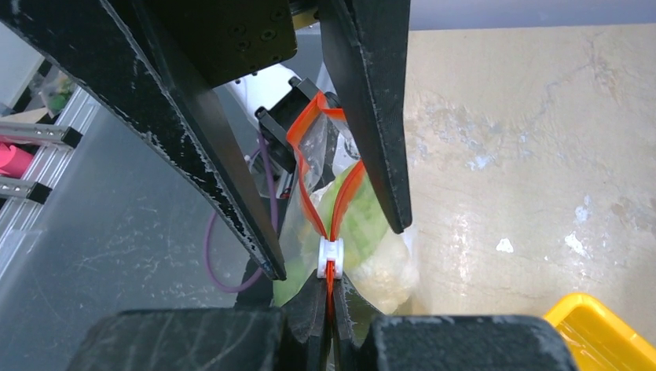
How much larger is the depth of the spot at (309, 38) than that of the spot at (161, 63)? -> 52.3 centimetres
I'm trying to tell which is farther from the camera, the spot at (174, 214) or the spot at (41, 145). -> the spot at (41, 145)
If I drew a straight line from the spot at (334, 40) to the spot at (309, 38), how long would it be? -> 54.6 centimetres
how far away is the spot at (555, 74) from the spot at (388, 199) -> 47.3 centimetres
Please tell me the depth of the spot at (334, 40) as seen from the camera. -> 10.1 centimetres
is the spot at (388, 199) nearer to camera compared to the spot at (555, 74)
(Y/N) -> Y
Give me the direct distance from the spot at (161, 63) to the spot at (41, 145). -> 74.8 centimetres
